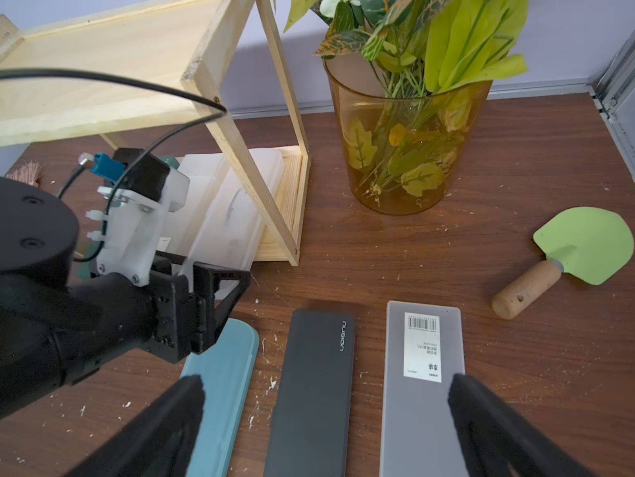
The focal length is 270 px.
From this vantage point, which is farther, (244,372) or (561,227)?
(561,227)

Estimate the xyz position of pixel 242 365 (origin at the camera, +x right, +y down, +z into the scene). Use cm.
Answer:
(-8.2, 12.8, 28.9)

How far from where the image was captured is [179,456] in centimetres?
7.4

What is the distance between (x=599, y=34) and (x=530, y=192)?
9.55 inches

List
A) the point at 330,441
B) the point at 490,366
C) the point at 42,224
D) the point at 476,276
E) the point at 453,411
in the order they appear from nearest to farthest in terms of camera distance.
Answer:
the point at 453,411 < the point at 42,224 < the point at 330,441 < the point at 490,366 < the point at 476,276

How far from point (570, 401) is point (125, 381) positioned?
1.504 feet

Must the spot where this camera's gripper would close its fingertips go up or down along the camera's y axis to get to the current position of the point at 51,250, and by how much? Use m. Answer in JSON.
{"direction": "up", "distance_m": 0.046}

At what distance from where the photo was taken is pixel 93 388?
1.035ft

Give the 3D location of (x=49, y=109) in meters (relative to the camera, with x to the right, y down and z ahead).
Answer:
(-0.206, -0.092, 0.201)

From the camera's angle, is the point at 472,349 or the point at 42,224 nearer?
the point at 42,224

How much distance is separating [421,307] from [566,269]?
6.24 inches

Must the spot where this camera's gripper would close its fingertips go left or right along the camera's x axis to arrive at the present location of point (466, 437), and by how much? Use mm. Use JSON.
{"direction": "right", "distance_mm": 48}

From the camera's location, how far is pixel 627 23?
0.360 meters

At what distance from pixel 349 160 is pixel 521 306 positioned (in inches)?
8.74

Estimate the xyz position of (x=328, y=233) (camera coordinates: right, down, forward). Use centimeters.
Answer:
(1.6, -0.6, 36.7)

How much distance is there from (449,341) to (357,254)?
0.135 m

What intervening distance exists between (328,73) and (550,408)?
339 mm

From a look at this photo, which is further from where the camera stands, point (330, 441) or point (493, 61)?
point (330, 441)

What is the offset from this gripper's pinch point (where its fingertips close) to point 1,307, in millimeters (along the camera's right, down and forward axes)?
(-136, -23, 18)

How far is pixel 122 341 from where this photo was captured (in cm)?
18.9

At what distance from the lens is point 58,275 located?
0.126 metres

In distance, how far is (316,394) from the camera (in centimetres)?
25.5

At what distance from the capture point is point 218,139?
0.599 ft

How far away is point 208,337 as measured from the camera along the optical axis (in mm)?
225

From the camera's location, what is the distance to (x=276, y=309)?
0.327 metres

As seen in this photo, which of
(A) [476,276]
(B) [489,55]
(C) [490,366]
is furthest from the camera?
(A) [476,276]

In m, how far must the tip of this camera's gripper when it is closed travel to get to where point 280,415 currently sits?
0.191
